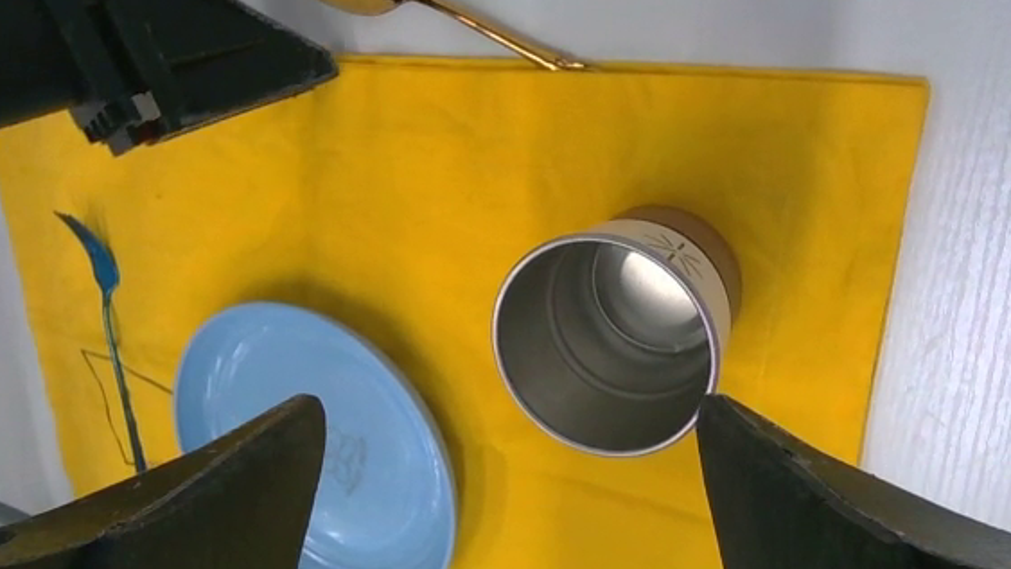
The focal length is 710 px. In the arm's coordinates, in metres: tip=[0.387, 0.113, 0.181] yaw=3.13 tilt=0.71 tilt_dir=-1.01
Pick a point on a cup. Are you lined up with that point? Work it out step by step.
Cup: at (607, 343)
Going straight down, the gripper lands at: (679, 258)
Offset right in the picture ≈ -0.025 m
Offset up in the picture ≈ -0.038 m
Picture right, in the arm's axes = (cos(yaw), sin(yaw)) = (cos(3.13), sin(3.13)) = (-1.000, 0.012)
Picture up, in the arm's axes = (-sin(yaw), cos(yaw)) = (-0.012, -1.000)
Move = offset right × picture right + offset up × picture up = -0.025 × (-1.000, 0.012) + (-0.038) × (-0.012, -1.000) = (0.025, 0.038) m
New position = tip + move = (0.387, 0.113) + (0.025, 0.038) = (0.412, 0.151) m
Distance to move = √(0.025² + 0.038²) = 0.045 m
Lined up (within 0.02 m)? 0.045 ≥ 0.02, so no
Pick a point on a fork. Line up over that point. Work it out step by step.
Fork: at (103, 271)
Going straight down, the gripper lands at: (679, 258)
Offset right in the picture ≈ -0.373 m
Offset up in the picture ≈ -0.048 m
Picture right, in the arm's axes = (cos(yaw), sin(yaw)) = (cos(3.13), sin(3.13)) = (-1.000, 0.012)
Picture up, in the arm's axes = (-sin(yaw), cos(yaw)) = (-0.012, -1.000)
Move = offset right × picture right + offset up × picture up = -0.373 × (-1.000, 0.012) + (-0.048) × (-0.012, -1.000) = (0.374, 0.044) m
New position = tip + move = (0.387, 0.113) + (0.374, 0.044) = (0.761, 0.157) m
Distance to move = √(0.374² + 0.044²) = 0.377 m
Already lined up (within 0.02 m)? 0.377 ≥ 0.02, so no
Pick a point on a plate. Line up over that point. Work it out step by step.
Plate: at (338, 489)
Going straight down, the gripper lands at: (679, 258)
Offset right in the picture ≈ -0.193 m
Offset up in the picture ≈ -0.162 m
Picture right, in the arm's axes = (cos(yaw), sin(yaw)) = (cos(3.13), sin(3.13)) = (-1.000, 0.012)
Picture up, in the arm's axes = (-sin(yaw), cos(yaw)) = (-0.012, -1.000)
Move = offset right × picture right + offset up × picture up = -0.193 × (-1.000, 0.012) + (-0.162) × (-0.012, -1.000) = (0.195, 0.160) m
New position = tip + move = (0.387, 0.113) + (0.195, 0.160) = (0.582, 0.273) m
Distance to move = √(0.195² + 0.160²) = 0.252 m
Already lined up (within 0.02 m)? 0.252 ≥ 0.02, so no
